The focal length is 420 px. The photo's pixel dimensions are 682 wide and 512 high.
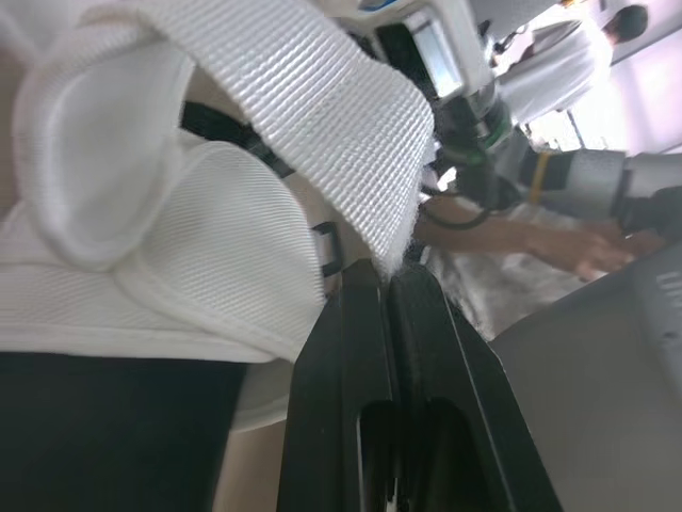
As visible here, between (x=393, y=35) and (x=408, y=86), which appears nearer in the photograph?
(x=408, y=86)

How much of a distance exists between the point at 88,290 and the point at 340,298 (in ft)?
0.243

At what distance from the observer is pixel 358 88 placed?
3.38 inches

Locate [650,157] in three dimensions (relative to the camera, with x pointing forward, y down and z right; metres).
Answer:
(0.348, -0.081, 0.257)

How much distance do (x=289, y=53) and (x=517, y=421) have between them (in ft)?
0.234

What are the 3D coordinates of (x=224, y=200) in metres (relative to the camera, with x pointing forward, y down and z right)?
(0.141, -0.018, -0.039)

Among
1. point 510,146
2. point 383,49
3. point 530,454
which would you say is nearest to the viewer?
point 530,454

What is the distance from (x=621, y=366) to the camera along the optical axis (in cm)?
28.4

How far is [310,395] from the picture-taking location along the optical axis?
2.39 inches

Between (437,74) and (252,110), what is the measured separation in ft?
0.451

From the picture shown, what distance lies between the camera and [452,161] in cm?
40.4

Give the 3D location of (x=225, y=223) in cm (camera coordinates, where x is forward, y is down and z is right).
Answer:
(13.8, -1.0, -3.8)

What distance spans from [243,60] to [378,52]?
145mm

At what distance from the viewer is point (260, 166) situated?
153 millimetres

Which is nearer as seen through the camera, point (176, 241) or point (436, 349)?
point (436, 349)

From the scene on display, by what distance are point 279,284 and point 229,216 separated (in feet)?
0.092

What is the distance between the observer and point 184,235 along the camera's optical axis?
0.416ft

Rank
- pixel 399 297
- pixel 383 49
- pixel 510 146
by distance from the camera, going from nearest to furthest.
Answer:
pixel 399 297
pixel 383 49
pixel 510 146

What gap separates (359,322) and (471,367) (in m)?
0.019

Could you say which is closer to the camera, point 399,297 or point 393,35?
point 399,297

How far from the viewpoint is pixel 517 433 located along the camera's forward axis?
0.184ft

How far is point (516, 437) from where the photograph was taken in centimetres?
5.6

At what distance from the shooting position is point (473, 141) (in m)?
0.362
